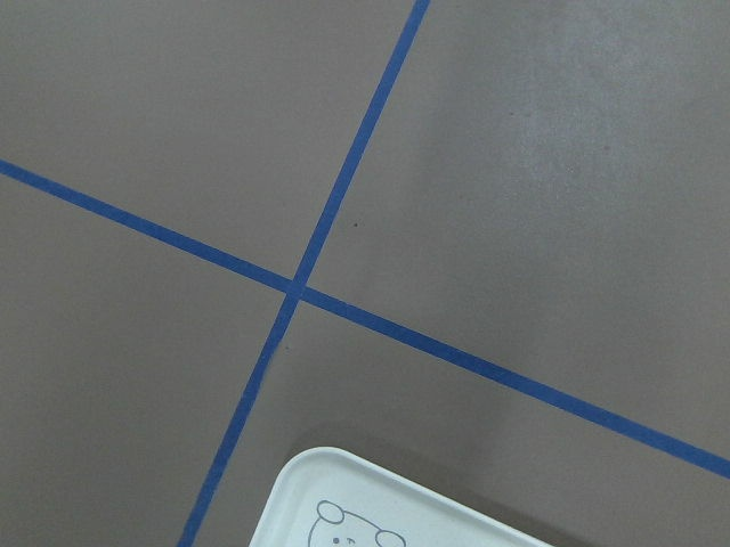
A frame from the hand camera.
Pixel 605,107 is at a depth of thirty-five centimetres.
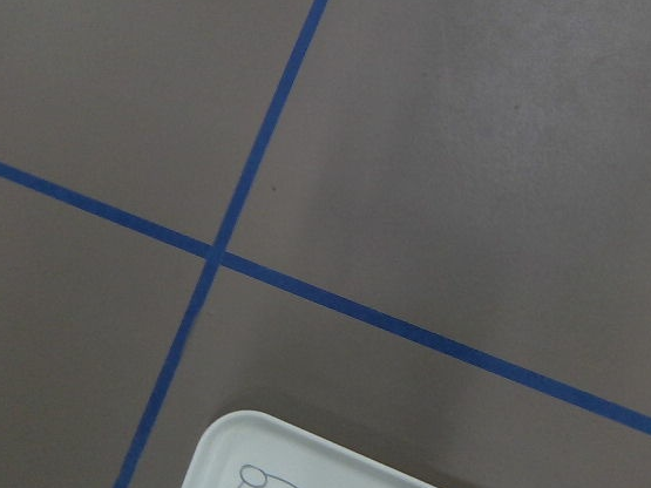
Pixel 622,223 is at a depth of thirty-four centimetres.
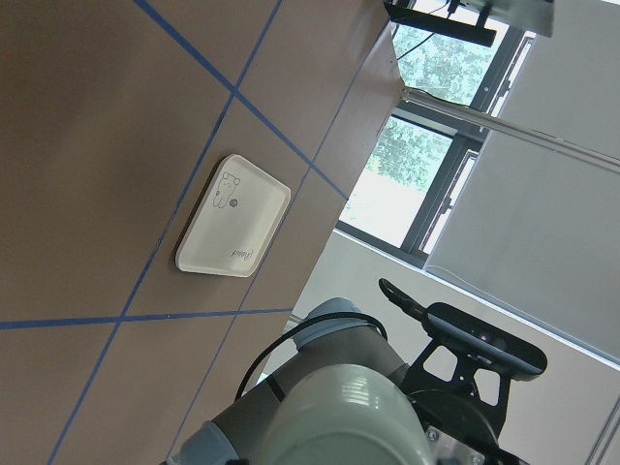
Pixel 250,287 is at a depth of one hundred seven centimetres.
